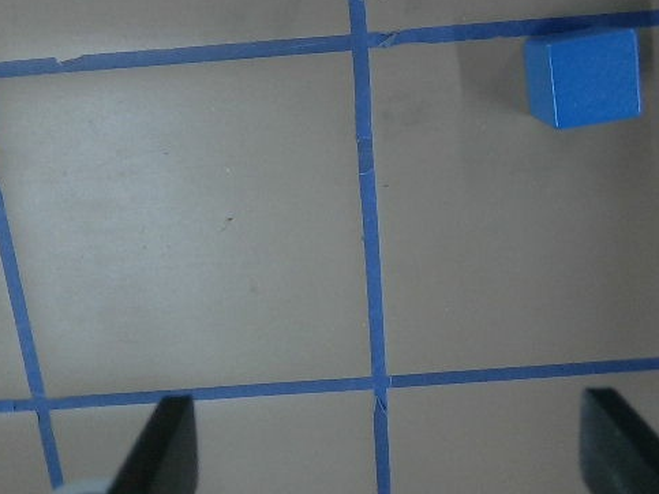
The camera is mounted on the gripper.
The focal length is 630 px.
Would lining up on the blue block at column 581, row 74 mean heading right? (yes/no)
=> Yes.
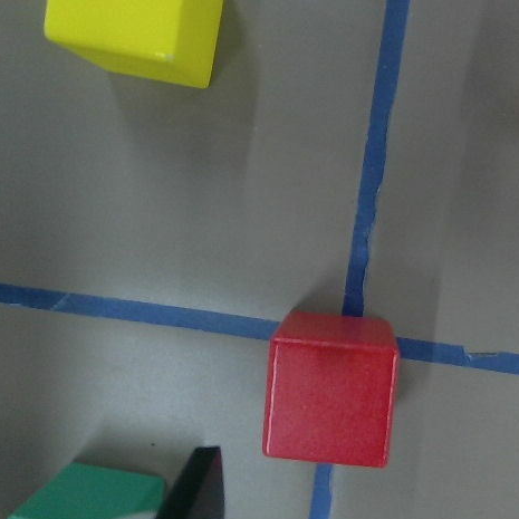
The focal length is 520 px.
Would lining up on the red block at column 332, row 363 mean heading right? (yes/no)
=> No.
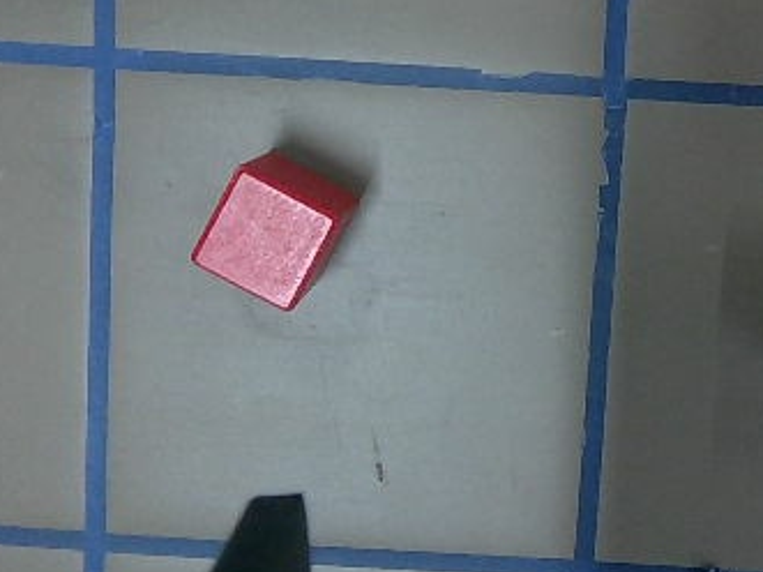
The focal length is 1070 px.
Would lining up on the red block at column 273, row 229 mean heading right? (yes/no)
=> No.
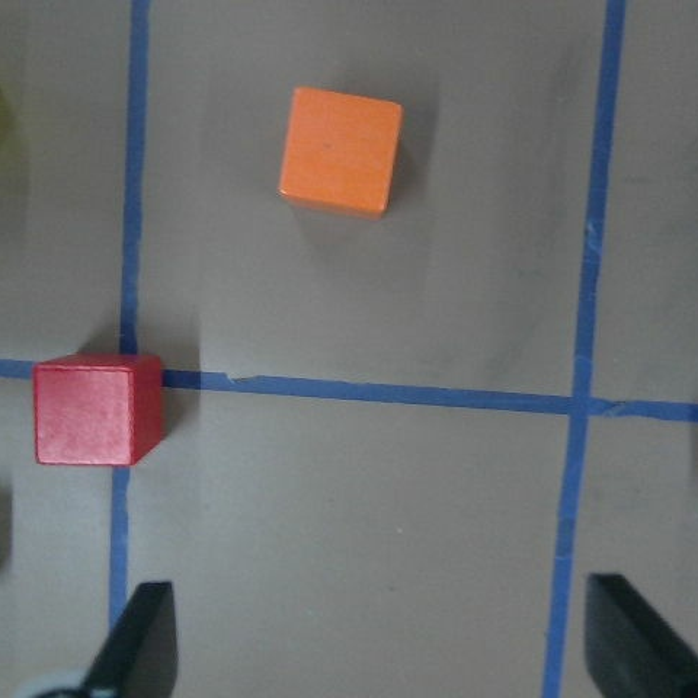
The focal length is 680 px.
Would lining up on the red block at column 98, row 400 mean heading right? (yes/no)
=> No.
